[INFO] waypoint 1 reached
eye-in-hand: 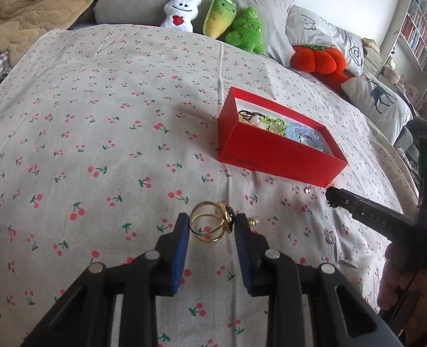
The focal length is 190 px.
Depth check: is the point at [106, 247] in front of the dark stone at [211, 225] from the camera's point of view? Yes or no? yes
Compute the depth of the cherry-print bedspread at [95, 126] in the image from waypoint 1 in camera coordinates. 17.9 cm
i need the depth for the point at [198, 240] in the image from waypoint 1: 14.5 cm
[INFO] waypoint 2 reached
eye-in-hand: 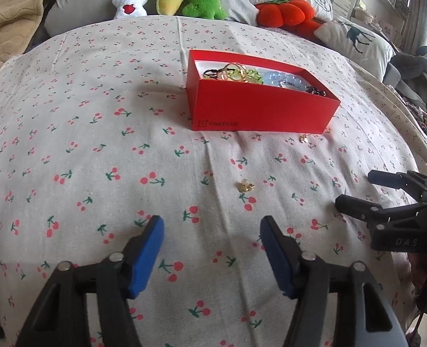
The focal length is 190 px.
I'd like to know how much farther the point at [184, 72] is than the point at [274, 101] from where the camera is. 7.7 cm
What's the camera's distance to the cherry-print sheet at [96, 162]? 13.6 cm
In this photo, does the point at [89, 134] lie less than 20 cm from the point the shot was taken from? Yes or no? yes
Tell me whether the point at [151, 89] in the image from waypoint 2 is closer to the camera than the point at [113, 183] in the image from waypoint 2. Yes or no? no
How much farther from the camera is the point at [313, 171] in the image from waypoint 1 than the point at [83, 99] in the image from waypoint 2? 4.4 cm
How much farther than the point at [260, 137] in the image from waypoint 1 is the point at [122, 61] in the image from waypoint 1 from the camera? 10.0 cm
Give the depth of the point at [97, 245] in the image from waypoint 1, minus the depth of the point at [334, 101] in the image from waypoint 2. -6.7 cm
